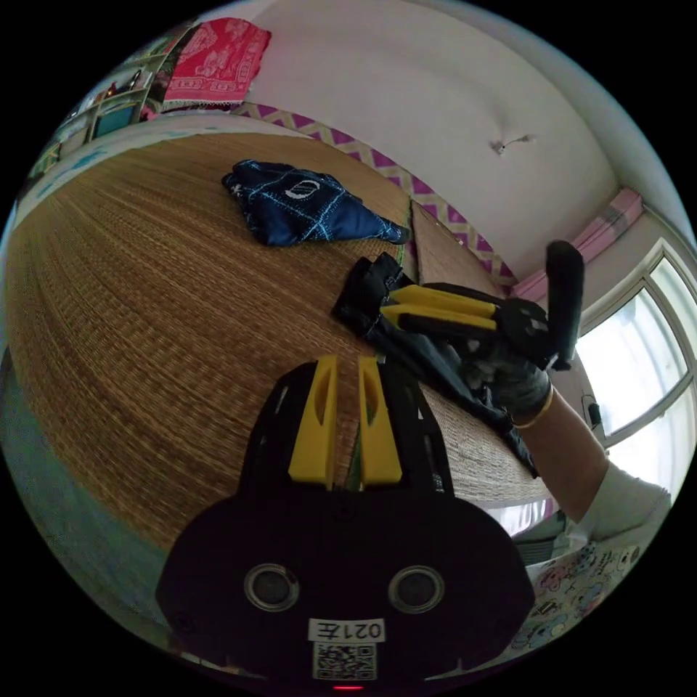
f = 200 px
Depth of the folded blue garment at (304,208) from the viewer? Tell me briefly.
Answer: 316 mm from the camera.
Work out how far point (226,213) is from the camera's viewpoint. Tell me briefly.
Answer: It's about 298 mm away.
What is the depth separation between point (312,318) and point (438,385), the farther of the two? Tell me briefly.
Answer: 103 mm, approximately.
